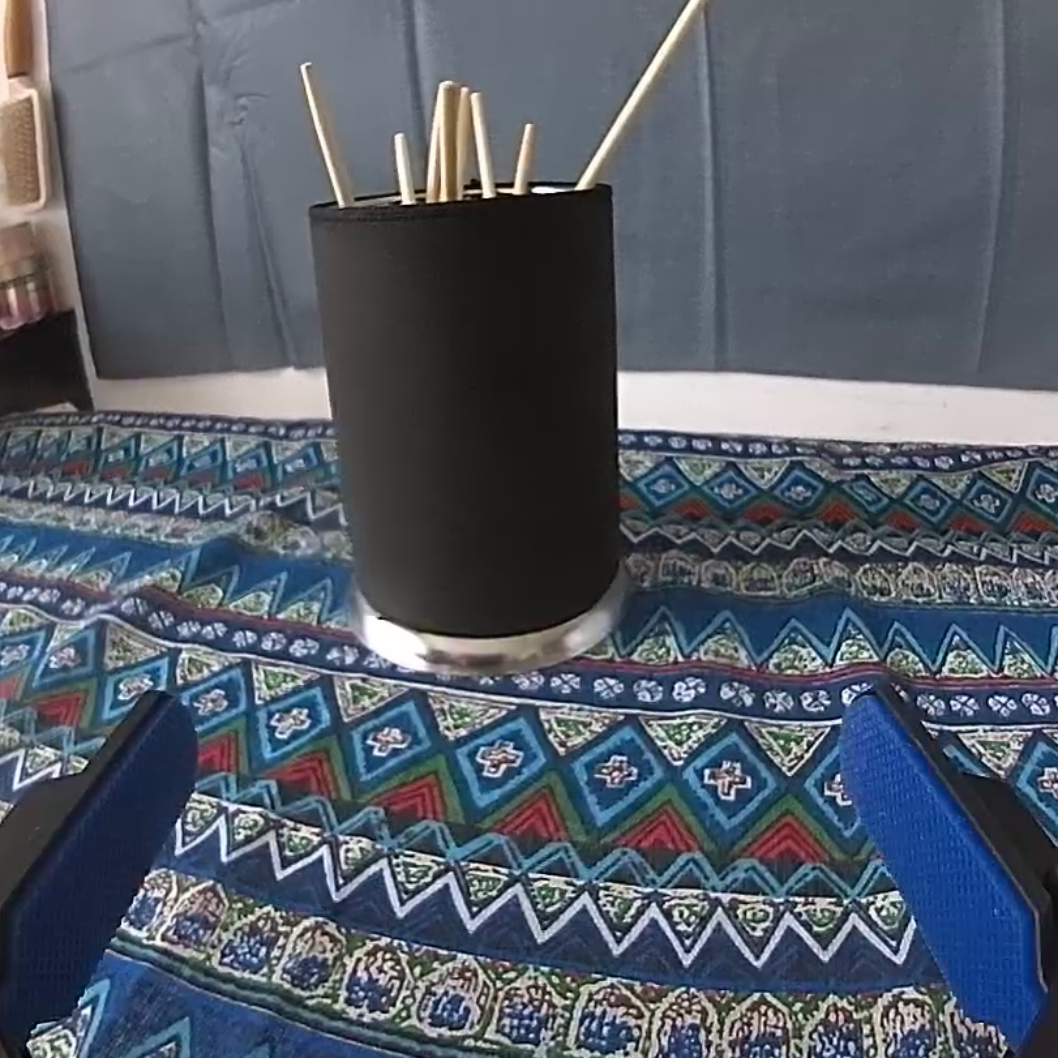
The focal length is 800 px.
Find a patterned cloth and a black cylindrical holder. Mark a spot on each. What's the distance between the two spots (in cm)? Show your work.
Patterned cloth: pixel (527, 984), depth ~ 16.5 cm
Black cylindrical holder: pixel (470, 324), depth ~ 24.4 cm
Difference across the image ~ 17.0 cm
Depth difference = 24.4 - 16.5 = 7.9 cm
Total distance = sqrt(difference across the image**2 + depth difference**2) = sqrt(17.0**2 + 7.9**2) = 18.7 cm
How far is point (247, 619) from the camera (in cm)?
32.4
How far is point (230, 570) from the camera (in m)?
0.36
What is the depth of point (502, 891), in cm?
19.3
